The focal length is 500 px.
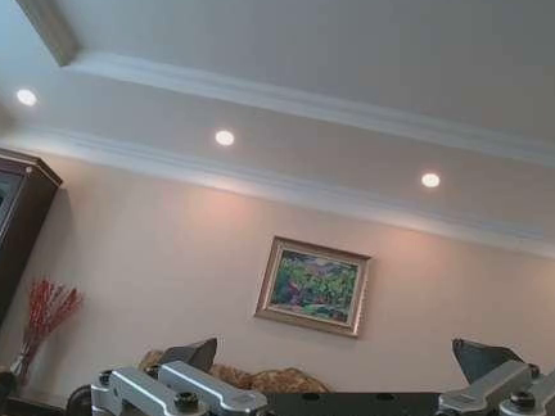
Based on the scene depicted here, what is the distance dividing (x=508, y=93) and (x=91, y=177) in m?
3.170

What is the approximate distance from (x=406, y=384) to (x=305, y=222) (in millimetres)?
1444

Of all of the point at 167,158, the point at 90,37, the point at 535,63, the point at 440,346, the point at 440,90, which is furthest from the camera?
the point at 167,158

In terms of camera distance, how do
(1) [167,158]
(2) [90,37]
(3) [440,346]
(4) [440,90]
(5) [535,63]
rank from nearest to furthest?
(5) [535,63] < (4) [440,90] < (2) [90,37] < (3) [440,346] < (1) [167,158]

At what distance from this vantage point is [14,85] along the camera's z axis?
3815mm

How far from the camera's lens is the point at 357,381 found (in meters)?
3.529

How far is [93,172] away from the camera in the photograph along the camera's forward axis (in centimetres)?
421.7

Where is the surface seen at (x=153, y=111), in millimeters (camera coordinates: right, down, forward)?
(-874, -684, 3665)

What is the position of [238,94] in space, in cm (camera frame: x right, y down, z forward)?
(-24.6, -72.4, 327.7)

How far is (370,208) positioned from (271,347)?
1341mm

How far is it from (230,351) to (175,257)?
84.8 centimetres

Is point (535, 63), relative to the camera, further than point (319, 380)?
No

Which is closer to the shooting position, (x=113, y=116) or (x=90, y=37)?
(x=90, y=37)

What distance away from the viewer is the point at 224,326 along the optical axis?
3708mm

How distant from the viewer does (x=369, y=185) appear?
154.41 inches

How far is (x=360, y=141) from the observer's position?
3359mm

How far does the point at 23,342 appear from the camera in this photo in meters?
3.514

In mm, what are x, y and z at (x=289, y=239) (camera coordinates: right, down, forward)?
(98, 249, 3944)

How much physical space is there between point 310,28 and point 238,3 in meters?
0.391

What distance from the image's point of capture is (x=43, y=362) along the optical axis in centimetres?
364.4

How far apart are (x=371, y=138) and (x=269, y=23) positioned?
3.286ft

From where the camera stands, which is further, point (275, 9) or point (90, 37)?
point (90, 37)

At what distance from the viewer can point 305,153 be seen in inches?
145.04
